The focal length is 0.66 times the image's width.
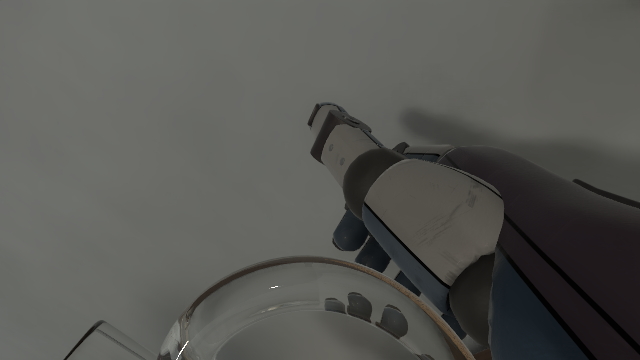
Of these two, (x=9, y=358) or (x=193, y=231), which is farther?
(x=9, y=358)

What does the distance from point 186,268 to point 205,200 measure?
0.254 ft

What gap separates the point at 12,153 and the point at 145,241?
0.103 metres

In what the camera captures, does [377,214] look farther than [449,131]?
No

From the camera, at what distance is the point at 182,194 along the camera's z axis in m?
0.269

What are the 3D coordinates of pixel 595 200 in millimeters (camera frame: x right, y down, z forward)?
(45, 3, 71)

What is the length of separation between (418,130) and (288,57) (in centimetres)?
6.9

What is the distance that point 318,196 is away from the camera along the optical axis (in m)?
0.243

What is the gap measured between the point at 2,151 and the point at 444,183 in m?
0.311

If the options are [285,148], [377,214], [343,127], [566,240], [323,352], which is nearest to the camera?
[566,240]

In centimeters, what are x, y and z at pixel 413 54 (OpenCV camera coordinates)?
(3.9, -5.3, 18.1)

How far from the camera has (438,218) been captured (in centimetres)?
8.0

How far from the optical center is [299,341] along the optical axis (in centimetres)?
34.1

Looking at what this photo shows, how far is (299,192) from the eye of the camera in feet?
0.802

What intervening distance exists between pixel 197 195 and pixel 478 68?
0.578ft

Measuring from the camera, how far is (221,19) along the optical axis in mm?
193

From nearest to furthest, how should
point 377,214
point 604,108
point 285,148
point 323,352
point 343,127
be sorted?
point 377,214 < point 343,127 < point 604,108 < point 285,148 < point 323,352

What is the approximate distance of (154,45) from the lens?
20.9 cm

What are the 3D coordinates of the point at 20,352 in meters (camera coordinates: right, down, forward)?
(-0.350, 0.202, 0.503)

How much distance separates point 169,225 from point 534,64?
0.773ft

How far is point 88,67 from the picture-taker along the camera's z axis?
0.227 metres

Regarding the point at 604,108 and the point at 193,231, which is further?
the point at 193,231

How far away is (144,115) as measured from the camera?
238 millimetres
